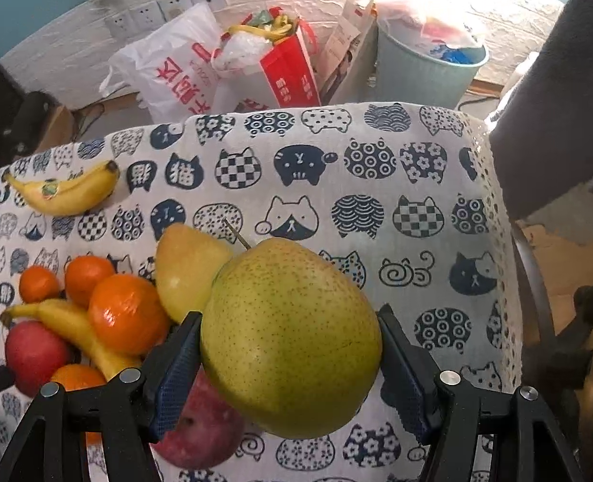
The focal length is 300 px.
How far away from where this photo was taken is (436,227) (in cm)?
21.1

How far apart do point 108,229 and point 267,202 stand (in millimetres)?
161

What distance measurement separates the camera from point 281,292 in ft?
0.285

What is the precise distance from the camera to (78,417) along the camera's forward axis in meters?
0.053

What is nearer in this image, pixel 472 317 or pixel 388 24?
pixel 472 317

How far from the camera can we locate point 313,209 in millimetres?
233

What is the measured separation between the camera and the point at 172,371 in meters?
0.074

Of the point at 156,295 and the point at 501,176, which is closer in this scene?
the point at 156,295

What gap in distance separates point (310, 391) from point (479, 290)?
0.166 meters

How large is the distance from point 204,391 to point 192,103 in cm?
65.9

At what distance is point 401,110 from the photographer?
0.230 meters

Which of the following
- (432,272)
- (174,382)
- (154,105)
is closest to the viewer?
(174,382)

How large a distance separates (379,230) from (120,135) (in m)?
0.269

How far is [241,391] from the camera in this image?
0.083m

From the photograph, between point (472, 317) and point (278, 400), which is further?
point (472, 317)

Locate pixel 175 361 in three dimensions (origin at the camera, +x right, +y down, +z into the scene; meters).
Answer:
(-0.036, 0.036, 0.078)

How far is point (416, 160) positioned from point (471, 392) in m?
0.200

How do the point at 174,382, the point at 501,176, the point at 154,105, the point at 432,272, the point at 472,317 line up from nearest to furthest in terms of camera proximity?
the point at 174,382, the point at 472,317, the point at 432,272, the point at 501,176, the point at 154,105

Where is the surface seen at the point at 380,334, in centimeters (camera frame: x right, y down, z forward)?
(3.0, 3.3, 9.7)

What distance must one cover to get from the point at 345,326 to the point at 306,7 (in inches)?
29.35

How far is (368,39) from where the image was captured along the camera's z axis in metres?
0.511

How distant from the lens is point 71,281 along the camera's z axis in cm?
19.4

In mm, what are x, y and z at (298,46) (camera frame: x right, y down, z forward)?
(5, -386, 493)
